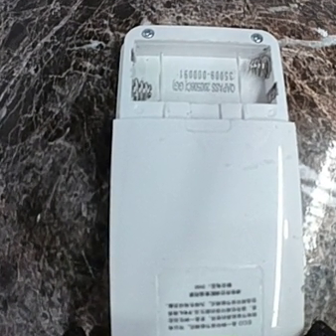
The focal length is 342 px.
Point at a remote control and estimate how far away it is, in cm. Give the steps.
Location: (204, 222)
Endpoints: (109, 213), (301, 213)
Span in the image = 301 − 109 = 192 px
Actual span ≈ 5.3 cm
Distance = focal length × actual span / span in the image = 342 × 5.3 / 192 = 9.4 cm
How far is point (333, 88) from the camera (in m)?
0.122
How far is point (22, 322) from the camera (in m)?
0.095
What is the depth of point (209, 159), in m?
0.094
